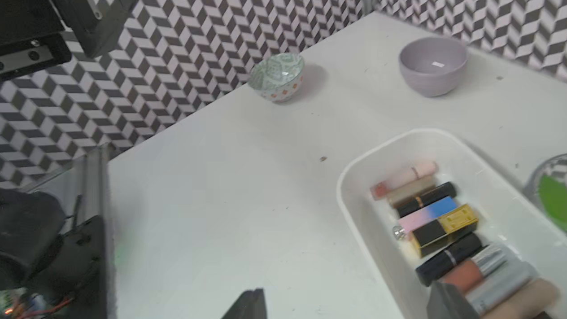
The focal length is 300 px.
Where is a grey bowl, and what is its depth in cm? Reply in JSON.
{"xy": [433, 58], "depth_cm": 56.3}
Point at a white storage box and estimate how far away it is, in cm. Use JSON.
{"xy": [514, 225], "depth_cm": 30.5}
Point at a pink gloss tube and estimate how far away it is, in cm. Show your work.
Position in the image: (425, 168)
Opposite edges: (371, 193), (435, 163)
Size in pixels = √((435 − 371)² + (193 − 163)²) = 71 px
True size ≈ 9.3 cm
Distance = focal length × true size / size in pixels = 300 × 9.3 / 71 = 39.3 cm
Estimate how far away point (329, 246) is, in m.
0.37
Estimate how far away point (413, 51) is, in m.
0.56
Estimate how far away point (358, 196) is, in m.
0.40
